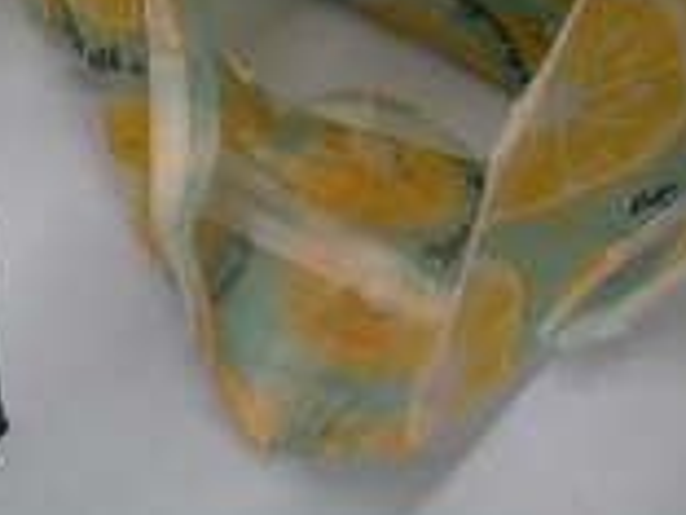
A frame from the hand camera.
The additional distance from the camera to point x=125, y=305, beyond point x=666, y=182, is 5.7 cm.
Comparing point x=670, y=345 and point x=644, y=204, the more distant object is point x=670, y=345.
Relative to the camera, point x=406, y=464 sits at a depth of 21.1 cm.
The camera sees point x=353, y=442 at a depth of 21.0 cm.
Point x=103, y=235 is at a depth of 22.6 cm.
